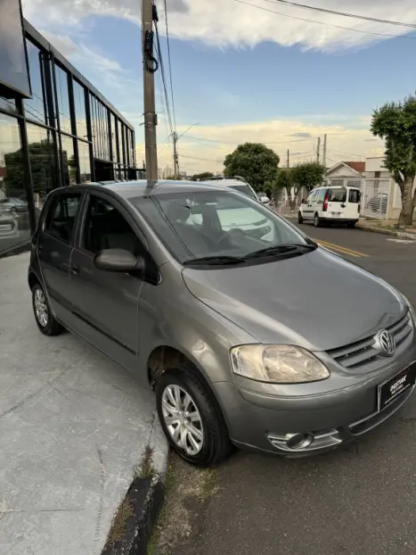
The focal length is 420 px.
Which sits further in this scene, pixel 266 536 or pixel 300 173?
pixel 300 173

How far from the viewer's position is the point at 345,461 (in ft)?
8.55

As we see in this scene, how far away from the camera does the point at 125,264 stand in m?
2.77

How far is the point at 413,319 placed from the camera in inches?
112

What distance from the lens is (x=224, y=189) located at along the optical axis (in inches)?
154

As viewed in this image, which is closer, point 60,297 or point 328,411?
point 328,411

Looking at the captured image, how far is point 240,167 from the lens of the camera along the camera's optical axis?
5272 cm

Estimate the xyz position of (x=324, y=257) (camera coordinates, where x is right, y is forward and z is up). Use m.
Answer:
(0.90, 3.23, 0.15)

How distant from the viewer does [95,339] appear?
3396 mm

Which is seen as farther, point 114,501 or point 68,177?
point 68,177

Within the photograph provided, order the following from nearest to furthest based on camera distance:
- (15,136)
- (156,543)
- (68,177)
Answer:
1. (156,543)
2. (15,136)
3. (68,177)

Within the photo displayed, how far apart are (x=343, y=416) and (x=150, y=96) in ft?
35.1

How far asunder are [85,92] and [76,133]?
303 cm

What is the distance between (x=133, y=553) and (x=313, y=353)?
4.20 ft

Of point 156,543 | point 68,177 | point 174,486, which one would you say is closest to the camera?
point 156,543

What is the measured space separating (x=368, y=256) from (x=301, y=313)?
892 cm

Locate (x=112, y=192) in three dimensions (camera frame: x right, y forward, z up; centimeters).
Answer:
(-75, 330, 67)

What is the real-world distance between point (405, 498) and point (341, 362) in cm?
86

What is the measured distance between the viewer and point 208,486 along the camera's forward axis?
2.47 m

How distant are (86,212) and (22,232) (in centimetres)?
747

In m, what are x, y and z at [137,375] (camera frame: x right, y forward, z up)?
(-0.50, 2.96, -0.69)

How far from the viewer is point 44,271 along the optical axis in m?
4.15

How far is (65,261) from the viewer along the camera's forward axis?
12.2ft
